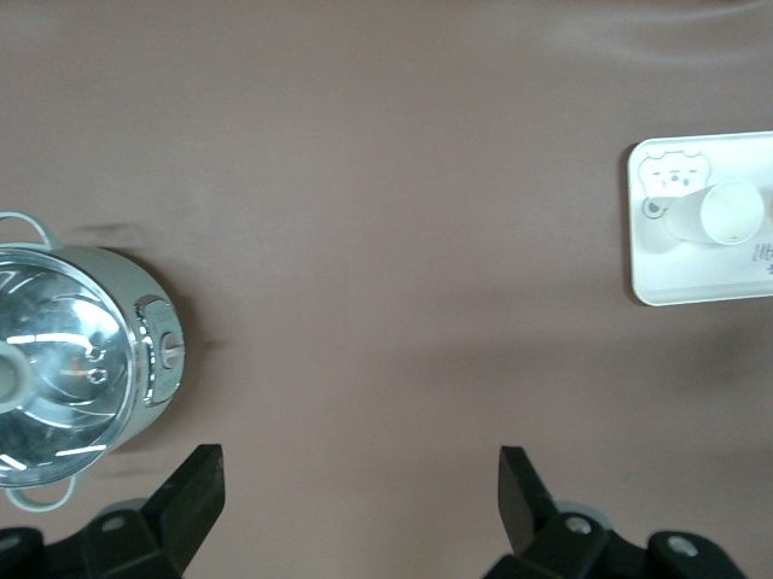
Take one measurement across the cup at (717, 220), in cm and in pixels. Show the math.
Physical span ≈ 7.4 cm
Endpoints: (706, 188), (725, 244)
Apparent span = sqrt((725 - 706)^2 + (244 - 188)^2) = 59 px
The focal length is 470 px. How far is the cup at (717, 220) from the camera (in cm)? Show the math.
Depth = focal length * physical span / apparent span = 470 * 7.4 / 59 = 58.9 cm
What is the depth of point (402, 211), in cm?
60.4
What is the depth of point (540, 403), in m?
0.633
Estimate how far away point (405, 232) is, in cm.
60.6
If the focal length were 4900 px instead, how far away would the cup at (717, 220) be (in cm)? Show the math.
Depth = focal length * physical span / apparent span = 4900 * 7.4 / 59 = 614.6 cm
